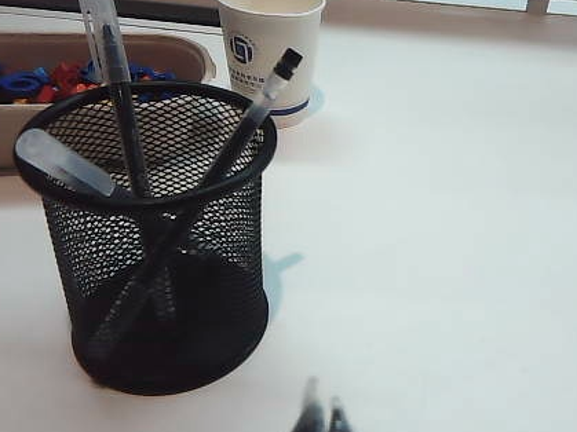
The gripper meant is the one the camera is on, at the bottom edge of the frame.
How far forward must the end effector still travel before its fingertips draw even with the pen container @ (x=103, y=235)? Answer in mm. Roughly is fine. Digits only.

105

How far forward must the end effector still travel before its fingertips draw even with the white paper cup? Answer in mm. Roughly is fine. Digits only.

316

The white paper cup is to the right of the end effector, true? Answer yes or no.

No.

Left of the end effector or right of it, where's the pen container?

left

